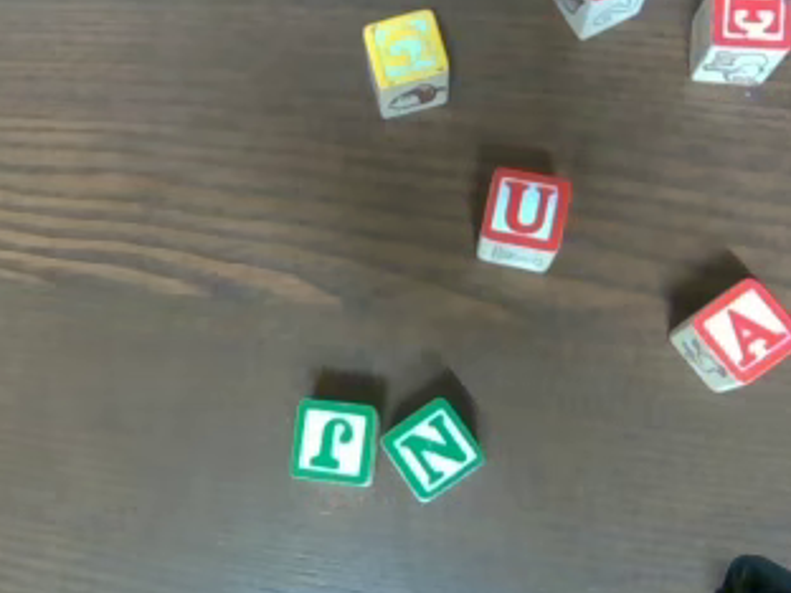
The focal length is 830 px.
Exceeds 2.7 in in width: the green-edged block at pixel (432,444)? Answer yes or no.
=> no
Would the yellow block at pixel (404,36) make it through a 2 in-wide passage? Answer yes or no.
=> yes
